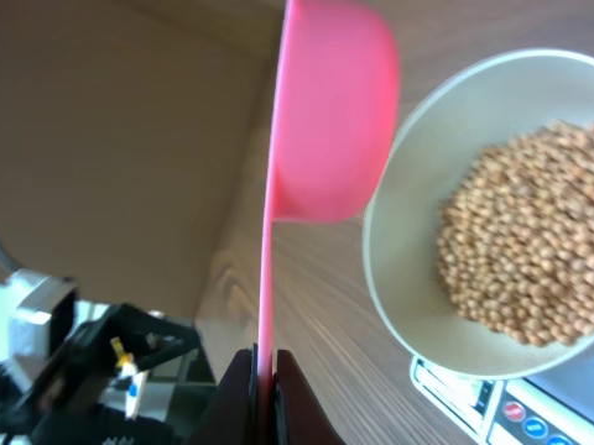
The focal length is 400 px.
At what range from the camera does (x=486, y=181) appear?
0.264 m

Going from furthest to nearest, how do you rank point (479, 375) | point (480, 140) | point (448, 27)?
1. point (448, 27)
2. point (480, 140)
3. point (479, 375)

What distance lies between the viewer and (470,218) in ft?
0.871

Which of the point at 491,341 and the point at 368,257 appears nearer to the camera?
the point at 491,341

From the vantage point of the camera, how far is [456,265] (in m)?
0.271

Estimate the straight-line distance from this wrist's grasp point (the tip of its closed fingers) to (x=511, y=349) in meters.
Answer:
0.188

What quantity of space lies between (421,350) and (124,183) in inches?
32.14

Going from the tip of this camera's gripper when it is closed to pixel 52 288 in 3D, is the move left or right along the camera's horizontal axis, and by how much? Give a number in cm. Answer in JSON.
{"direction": "left", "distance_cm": 16.3}

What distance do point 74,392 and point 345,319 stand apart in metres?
0.283

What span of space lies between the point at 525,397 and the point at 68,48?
36.21 inches

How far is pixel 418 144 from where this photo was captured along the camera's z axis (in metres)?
0.279

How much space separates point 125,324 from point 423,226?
254mm

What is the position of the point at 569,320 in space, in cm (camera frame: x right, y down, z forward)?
(14.1, 5.1, 21.8)

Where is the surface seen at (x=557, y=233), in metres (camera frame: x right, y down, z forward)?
(0.138, 0.006, 0.223)

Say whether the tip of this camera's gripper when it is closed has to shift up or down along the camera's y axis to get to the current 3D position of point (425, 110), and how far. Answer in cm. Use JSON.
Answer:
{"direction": "up", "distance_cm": 10.7}

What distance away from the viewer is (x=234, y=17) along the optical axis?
881mm

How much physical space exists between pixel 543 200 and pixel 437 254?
0.078m

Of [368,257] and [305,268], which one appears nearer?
[368,257]

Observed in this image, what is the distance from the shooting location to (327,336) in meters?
0.488

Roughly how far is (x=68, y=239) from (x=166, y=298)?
0.275m

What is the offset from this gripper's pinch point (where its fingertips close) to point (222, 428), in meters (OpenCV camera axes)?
(-0.003, -0.004, -0.035)

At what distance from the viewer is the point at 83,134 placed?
0.824 meters

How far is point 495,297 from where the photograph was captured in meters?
0.247

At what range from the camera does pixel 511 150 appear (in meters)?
0.260

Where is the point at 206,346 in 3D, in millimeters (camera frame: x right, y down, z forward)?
(-209, 285, 904)

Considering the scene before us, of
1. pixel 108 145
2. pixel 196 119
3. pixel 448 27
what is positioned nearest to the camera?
pixel 448 27

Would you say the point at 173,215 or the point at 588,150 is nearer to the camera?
the point at 588,150
